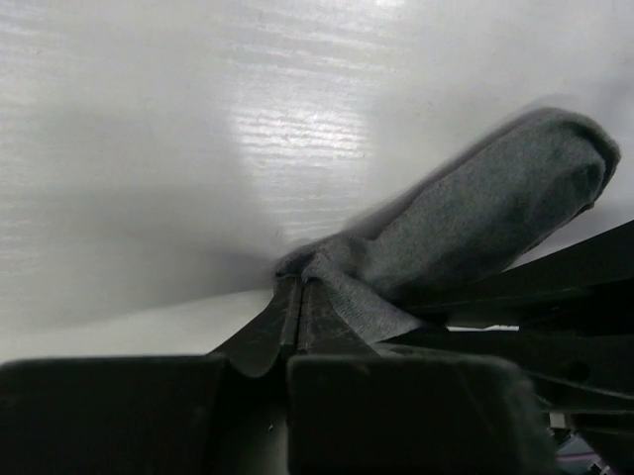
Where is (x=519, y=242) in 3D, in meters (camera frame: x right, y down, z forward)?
(0.096, 0.000, 0.184)

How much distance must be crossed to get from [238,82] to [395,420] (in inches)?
3.88

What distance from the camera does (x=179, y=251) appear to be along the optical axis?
0.422 ft

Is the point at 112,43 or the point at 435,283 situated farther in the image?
the point at 435,283

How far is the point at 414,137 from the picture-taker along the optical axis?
13.8 cm

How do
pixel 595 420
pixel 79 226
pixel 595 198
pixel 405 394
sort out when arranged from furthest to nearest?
pixel 595 198 > pixel 595 420 > pixel 79 226 > pixel 405 394

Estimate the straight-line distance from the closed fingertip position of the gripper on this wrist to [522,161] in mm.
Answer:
103

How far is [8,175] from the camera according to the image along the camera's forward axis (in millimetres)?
97

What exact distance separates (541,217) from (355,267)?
0.093 meters

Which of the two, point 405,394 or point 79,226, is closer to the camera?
point 405,394

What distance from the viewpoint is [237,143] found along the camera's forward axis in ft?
0.377

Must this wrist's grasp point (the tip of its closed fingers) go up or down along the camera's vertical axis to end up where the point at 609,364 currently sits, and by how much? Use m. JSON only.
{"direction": "down", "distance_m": 0.022}

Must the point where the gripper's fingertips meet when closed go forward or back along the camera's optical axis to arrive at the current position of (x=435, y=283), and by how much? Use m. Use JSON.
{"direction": "forward", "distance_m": 0.032}

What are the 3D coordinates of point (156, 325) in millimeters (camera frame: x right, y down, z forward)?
(-60, 30, 142)

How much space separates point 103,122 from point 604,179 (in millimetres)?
203

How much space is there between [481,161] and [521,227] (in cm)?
4.6

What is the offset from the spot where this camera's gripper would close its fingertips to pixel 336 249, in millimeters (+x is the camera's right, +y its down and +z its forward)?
(12, -14, 1)

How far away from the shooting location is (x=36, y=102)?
0.091 metres

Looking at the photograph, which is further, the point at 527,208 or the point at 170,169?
the point at 527,208

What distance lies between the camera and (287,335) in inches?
3.50

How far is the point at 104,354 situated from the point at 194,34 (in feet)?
0.375

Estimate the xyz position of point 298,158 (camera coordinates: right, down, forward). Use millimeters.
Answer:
(-7, -27, 125)

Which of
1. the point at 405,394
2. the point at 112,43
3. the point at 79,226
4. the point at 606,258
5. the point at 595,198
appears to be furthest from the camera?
the point at 595,198

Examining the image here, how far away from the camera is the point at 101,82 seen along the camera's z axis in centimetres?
9.3

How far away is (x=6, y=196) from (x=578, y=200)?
217 mm

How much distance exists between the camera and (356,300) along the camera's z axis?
157mm

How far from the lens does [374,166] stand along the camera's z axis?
0.139m
